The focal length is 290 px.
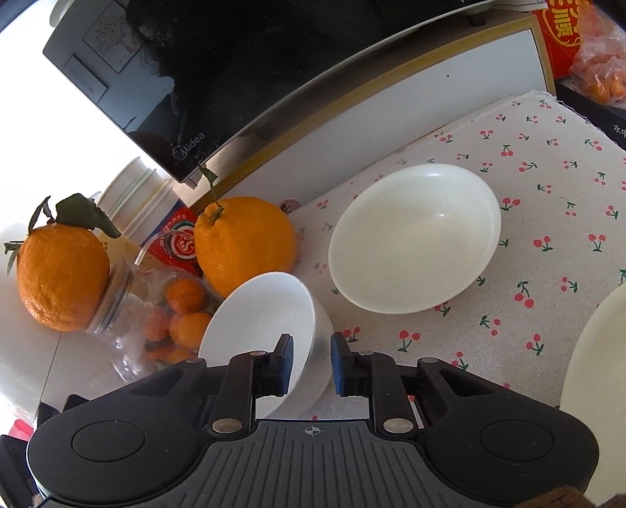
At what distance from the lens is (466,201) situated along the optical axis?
16.2 cm

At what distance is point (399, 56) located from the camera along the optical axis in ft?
0.788

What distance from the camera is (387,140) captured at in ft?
0.962

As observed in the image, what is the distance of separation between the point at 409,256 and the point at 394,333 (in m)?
0.060

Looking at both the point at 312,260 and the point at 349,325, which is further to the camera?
the point at 312,260

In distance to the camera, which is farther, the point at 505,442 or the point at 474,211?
the point at 474,211

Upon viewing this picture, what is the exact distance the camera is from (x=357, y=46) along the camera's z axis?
19.0 cm

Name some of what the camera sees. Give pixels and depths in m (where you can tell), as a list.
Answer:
- wide shallow cream bowl (414, 238): 0.210 m
- cream plate (594, 351)

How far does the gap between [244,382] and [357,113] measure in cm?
28.5

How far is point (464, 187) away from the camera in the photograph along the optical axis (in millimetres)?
161

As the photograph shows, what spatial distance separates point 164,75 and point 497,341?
316 millimetres

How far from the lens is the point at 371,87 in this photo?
0.826 feet

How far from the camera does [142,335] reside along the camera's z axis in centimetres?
22.8

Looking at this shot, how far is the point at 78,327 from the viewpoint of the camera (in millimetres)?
188

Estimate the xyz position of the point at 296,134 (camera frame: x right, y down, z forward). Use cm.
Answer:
(-1.8, -14.5, 28.8)

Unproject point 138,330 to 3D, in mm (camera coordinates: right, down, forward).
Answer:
(-157, 54, 225)

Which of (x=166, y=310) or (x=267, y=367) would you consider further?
(x=166, y=310)

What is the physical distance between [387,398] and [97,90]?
316mm
